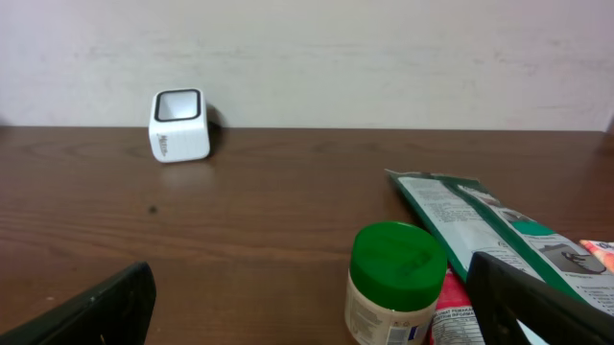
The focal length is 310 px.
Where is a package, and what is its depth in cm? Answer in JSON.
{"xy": [474, 225], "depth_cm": 29.6}
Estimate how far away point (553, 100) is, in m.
0.56
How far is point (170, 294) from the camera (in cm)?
28.8
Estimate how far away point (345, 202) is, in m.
0.41
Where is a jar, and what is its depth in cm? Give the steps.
Position in the image: (397, 264)
Edge pixels: (349, 280), (440, 290)
Span in pixels = √((440 − 349)² + (290 − 280)²) = 92 px
Physical span ≈ 6.0 cm
Distance = focal length × physical span ÷ span in pixels = 310 × 6.0 ÷ 92 = 20.2 cm
